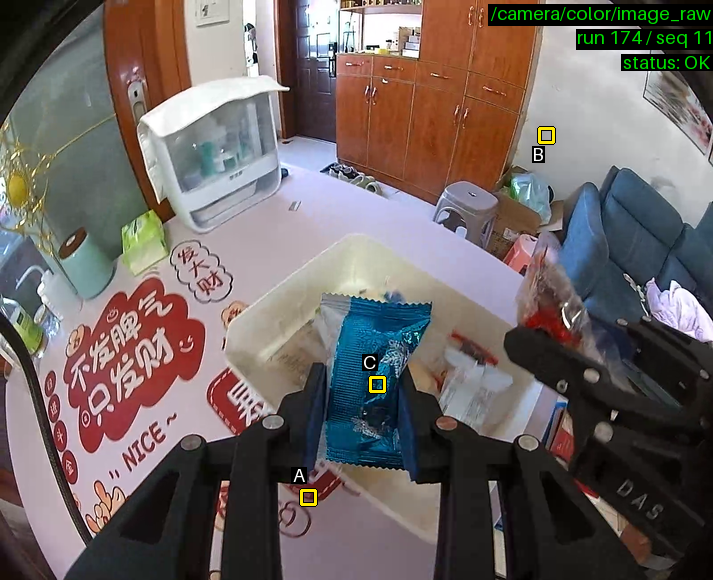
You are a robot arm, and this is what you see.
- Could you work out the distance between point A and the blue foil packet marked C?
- 0.241 meters
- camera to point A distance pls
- 0.245 meters
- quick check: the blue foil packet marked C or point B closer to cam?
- the blue foil packet marked C
